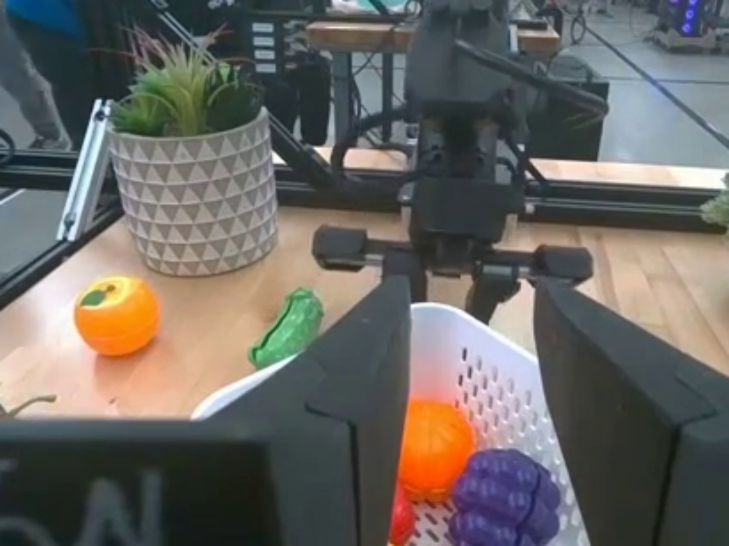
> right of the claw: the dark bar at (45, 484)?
no
